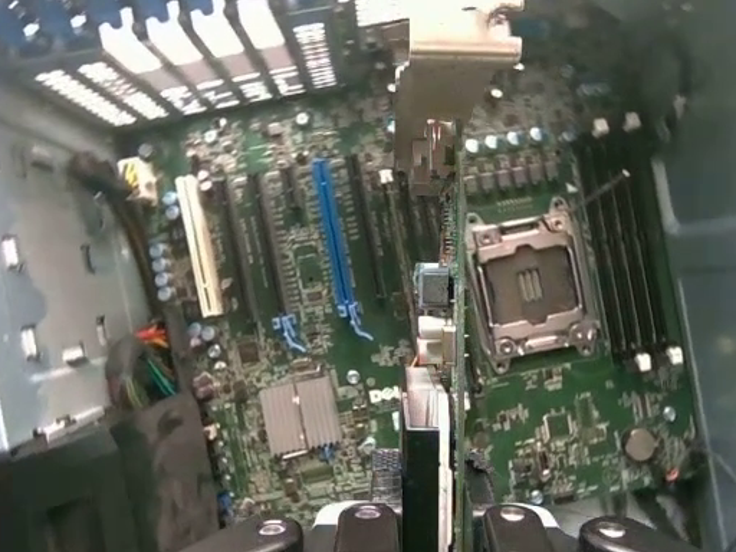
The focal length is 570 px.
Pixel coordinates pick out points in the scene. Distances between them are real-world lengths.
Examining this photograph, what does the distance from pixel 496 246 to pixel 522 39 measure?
0.432ft

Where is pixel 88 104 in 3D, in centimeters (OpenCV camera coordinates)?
(-14.9, -9.2, 31.2)

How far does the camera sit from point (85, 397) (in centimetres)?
27.2

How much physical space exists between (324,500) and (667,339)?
241 mm

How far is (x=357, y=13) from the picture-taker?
0.307 m

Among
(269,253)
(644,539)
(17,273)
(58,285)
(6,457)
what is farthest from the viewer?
(269,253)

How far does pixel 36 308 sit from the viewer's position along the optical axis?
0.828ft

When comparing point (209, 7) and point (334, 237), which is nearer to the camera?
point (209, 7)

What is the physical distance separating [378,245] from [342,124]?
3.13 inches

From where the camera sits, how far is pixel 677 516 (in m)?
0.362

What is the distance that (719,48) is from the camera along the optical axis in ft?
0.875

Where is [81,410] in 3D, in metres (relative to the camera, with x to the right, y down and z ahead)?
(-0.132, 0.062, 0.266)

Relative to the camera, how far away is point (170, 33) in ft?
0.848

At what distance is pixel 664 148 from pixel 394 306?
0.193 meters

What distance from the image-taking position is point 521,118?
0.356 meters

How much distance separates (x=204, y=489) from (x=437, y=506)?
0.238m

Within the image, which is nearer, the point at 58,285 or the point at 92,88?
the point at 58,285

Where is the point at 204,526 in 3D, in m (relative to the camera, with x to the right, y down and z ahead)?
(-0.089, 0.138, 0.310)

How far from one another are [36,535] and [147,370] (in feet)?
0.366

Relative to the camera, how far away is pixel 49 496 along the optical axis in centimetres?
22.1

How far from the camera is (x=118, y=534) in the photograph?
0.239m

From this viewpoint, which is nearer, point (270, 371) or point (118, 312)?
point (118, 312)

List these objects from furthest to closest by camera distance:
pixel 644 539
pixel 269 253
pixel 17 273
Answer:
pixel 269 253 → pixel 17 273 → pixel 644 539
